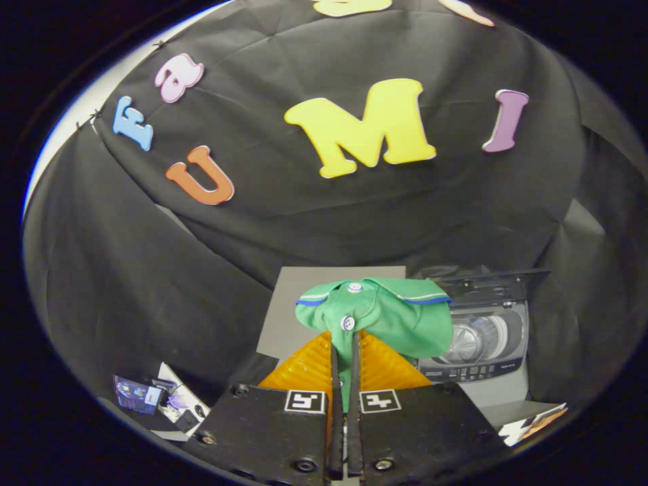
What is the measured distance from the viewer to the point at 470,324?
20.88 inches

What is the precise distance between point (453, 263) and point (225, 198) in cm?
122.6

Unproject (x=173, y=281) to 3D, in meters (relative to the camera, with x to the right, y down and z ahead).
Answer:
(-0.802, 0.226, 0.924)

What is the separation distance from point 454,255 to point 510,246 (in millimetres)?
325

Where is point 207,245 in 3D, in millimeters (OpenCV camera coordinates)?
(-685, 13, 1143)

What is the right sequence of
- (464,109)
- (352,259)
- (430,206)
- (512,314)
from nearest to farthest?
(464,109) → (512,314) → (430,206) → (352,259)

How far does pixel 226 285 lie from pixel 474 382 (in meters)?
1.315

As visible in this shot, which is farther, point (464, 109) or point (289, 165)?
point (289, 165)

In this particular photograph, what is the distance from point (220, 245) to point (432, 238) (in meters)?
1.124

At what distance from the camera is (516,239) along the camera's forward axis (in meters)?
0.699

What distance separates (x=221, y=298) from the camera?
1166mm

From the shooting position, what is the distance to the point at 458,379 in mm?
407

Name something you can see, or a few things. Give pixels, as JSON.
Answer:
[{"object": "washing machine", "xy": [484, 337]}, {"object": "green shirt", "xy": [399, 317]}]

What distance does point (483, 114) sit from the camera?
34.4 centimetres

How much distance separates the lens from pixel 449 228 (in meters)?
0.810

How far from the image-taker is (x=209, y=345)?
3.566 feet

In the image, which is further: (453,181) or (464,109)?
(453,181)

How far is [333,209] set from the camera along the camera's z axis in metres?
0.812
